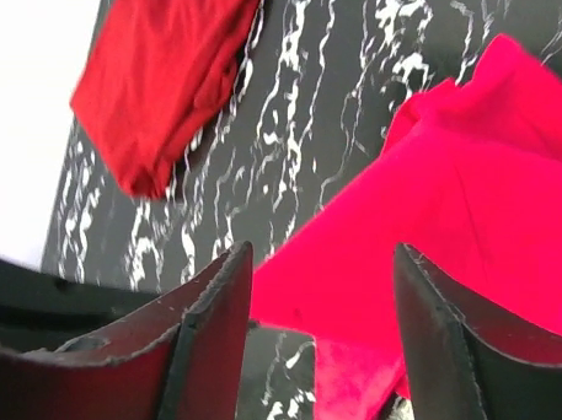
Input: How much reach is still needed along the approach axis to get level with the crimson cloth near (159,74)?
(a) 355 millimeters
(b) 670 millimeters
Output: a
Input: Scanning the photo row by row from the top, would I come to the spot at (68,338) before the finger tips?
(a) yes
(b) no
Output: b
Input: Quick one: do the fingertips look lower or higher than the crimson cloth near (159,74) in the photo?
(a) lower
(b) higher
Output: a
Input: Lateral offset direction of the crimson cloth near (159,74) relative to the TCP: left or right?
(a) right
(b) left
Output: b
